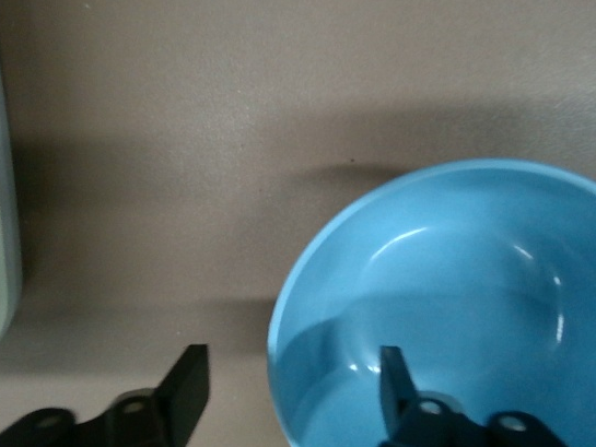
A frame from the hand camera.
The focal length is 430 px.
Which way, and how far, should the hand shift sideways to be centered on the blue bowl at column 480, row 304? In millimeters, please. 80 mm right
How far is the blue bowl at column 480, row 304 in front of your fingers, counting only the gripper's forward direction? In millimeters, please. Around 21 mm
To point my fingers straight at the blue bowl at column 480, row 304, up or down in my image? Up
